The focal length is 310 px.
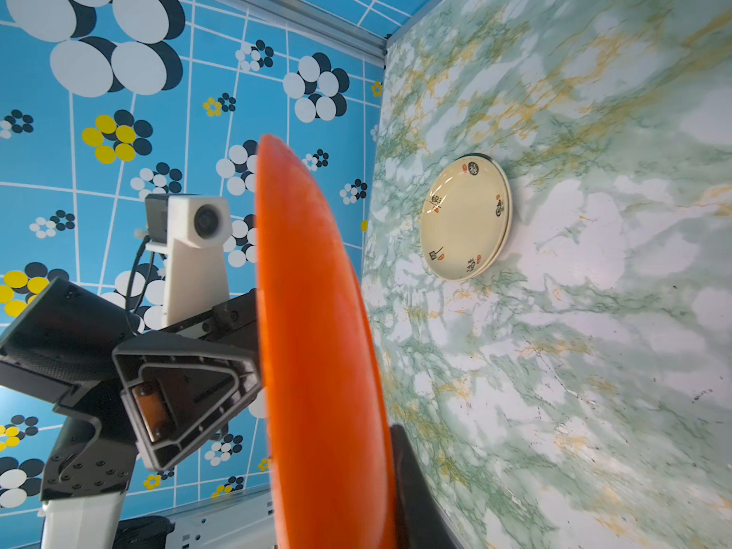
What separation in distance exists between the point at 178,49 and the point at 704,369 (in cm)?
76.4

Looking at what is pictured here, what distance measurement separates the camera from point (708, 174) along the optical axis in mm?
213

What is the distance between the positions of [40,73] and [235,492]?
0.831 metres

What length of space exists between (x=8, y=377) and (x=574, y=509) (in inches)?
17.41

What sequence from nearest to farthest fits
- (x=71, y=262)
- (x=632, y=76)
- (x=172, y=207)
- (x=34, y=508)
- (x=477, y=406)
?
(x=172, y=207) < (x=632, y=76) < (x=477, y=406) < (x=71, y=262) < (x=34, y=508)

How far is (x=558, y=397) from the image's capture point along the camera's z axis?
0.293 m

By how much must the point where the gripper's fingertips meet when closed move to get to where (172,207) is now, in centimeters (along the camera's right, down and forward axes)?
(-12.8, -9.1, 10.4)

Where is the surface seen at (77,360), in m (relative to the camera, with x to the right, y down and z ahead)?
(-0.198, 0.055, 0.208)

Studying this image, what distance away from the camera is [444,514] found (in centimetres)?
41.1

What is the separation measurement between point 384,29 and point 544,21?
0.384 meters

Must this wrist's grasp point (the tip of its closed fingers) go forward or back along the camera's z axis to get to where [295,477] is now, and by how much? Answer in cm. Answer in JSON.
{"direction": "back", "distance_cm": 4.7}

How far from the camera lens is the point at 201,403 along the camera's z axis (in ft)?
0.522

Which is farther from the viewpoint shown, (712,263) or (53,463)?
(53,463)

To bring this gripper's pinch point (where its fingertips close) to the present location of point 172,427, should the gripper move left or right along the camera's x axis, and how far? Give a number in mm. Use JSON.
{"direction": "left", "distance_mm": 99}

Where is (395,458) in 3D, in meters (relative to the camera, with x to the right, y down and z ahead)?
(0.008, 0.044, 0.079)

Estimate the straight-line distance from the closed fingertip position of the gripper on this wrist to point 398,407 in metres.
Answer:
0.446

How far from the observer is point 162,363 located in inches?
5.82

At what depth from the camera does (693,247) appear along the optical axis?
21.8cm

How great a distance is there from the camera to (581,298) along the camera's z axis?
27.9 cm

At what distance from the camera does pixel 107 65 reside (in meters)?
0.486

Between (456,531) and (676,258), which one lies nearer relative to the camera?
(676,258)

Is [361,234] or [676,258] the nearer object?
[676,258]

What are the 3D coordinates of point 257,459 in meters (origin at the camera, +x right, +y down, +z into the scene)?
(-0.259, 0.411, 0.736)

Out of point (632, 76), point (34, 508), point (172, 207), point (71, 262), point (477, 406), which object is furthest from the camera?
point (34, 508)

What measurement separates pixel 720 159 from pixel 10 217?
0.837m

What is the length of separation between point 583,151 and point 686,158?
7.3cm

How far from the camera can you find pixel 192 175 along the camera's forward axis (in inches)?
22.11
